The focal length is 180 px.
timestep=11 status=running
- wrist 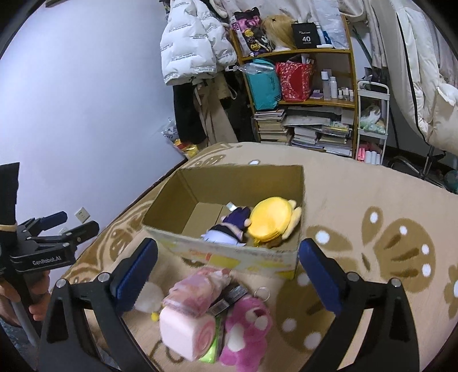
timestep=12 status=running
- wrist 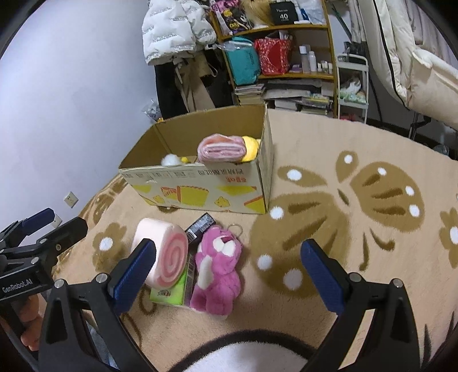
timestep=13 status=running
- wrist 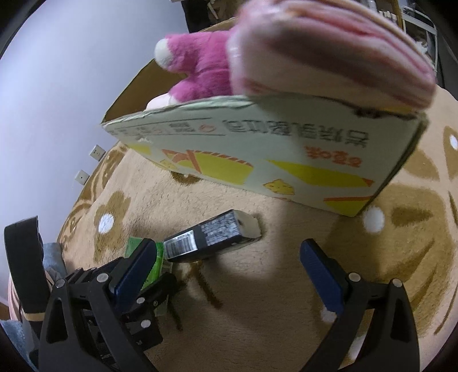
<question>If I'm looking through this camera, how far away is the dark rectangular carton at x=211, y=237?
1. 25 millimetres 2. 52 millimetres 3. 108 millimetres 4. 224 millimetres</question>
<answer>3</answer>
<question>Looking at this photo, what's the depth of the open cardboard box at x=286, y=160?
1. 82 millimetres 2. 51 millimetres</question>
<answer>1</answer>
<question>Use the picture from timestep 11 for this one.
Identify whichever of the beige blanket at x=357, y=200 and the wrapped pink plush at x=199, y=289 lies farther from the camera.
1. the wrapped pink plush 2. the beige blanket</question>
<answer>2</answer>
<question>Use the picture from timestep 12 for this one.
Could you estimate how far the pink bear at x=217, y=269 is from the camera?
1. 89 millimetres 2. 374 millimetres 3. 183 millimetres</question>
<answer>3</answer>
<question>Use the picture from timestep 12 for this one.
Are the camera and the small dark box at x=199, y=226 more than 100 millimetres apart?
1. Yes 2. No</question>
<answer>1</answer>
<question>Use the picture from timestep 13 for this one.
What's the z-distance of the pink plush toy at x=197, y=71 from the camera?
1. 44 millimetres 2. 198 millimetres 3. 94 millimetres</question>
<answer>3</answer>
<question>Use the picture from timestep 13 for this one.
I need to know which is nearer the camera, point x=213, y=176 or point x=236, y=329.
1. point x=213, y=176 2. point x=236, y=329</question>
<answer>2</answer>
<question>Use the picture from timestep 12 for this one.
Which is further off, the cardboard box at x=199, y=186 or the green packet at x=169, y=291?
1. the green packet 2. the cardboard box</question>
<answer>2</answer>
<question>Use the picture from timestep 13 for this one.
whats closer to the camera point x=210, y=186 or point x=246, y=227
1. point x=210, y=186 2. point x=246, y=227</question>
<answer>2</answer>
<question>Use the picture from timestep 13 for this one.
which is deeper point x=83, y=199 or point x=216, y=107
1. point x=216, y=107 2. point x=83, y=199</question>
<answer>2</answer>
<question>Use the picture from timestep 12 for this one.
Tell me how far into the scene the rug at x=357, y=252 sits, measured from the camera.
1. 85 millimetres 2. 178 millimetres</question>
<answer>2</answer>
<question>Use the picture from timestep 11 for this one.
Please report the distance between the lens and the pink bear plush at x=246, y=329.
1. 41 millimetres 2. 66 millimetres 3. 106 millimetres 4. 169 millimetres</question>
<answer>4</answer>
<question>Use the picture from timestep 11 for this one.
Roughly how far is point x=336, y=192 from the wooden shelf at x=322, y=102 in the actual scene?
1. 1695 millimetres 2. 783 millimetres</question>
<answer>2</answer>
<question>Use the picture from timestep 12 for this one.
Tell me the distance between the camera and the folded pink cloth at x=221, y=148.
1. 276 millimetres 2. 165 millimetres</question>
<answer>2</answer>
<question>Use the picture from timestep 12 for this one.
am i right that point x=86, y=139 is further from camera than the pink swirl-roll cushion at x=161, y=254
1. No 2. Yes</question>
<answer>2</answer>
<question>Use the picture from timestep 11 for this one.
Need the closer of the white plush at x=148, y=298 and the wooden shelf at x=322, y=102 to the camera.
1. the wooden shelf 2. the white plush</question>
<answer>2</answer>
